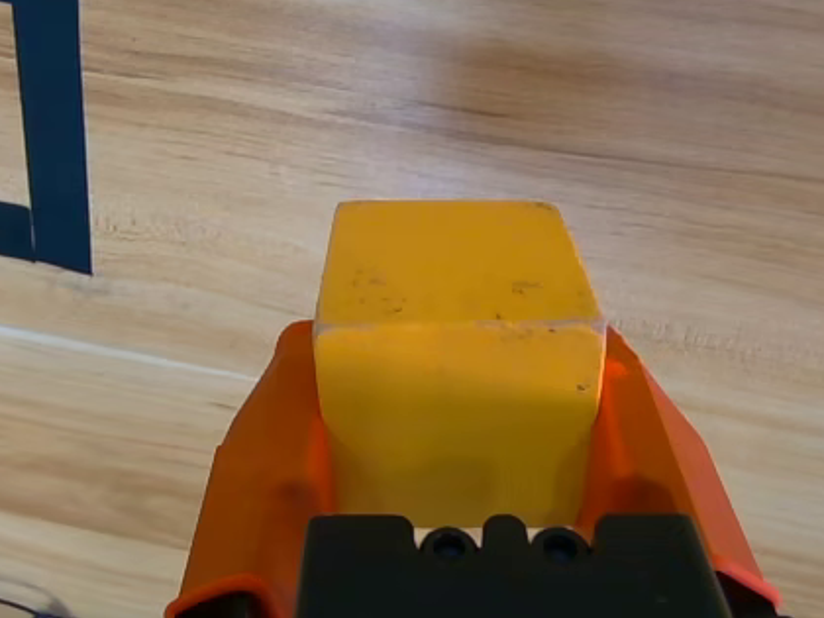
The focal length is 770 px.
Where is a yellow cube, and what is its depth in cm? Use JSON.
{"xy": [460, 336], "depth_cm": 11.0}
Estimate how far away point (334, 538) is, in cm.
8.0
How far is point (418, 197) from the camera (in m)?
0.226
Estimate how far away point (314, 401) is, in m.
0.120
